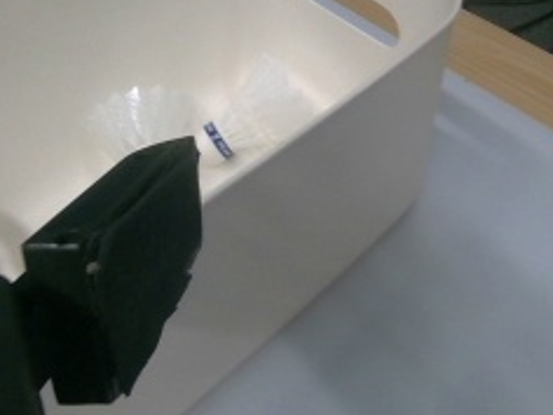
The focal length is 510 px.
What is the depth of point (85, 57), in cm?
29.0
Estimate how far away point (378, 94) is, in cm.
18.3
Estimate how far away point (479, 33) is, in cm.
46.3
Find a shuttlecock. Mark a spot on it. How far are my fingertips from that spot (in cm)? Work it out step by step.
Where the fingertips would meet: at (393, 169), depth ~ 11.2 cm
Shuttlecock: at (268, 111), depth ~ 33.7 cm
Forward = object depth - fingertip depth = 33.7 - 11.2 = 22.5 cm
Right of the fingertips ~ -6.5 cm
Down from the fingertips ~ -2.5 cm
Straight-line distance = sqrt(forward**2 + right**2 + down**2) = sqrt(22.5**2 + (-6.5)**2 + (-2.5)**2) = 23.6 cm
